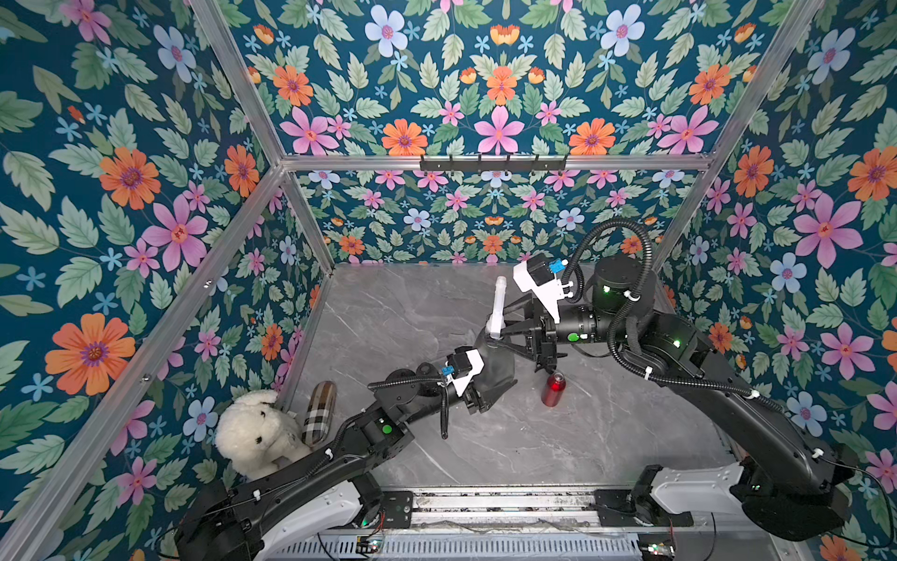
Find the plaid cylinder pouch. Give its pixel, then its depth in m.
(319, 411), 0.867 m
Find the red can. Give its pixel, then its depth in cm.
(551, 393), 87.3 cm
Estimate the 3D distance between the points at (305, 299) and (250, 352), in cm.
29.8
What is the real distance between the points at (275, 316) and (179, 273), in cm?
32.4
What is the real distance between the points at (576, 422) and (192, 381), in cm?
86.9
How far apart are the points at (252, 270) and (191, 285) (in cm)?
22.3
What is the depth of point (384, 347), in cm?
102.4
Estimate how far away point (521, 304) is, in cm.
51.6
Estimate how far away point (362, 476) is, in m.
0.68
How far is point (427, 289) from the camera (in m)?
1.17
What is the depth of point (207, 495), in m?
0.43
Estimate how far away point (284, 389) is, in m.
0.99
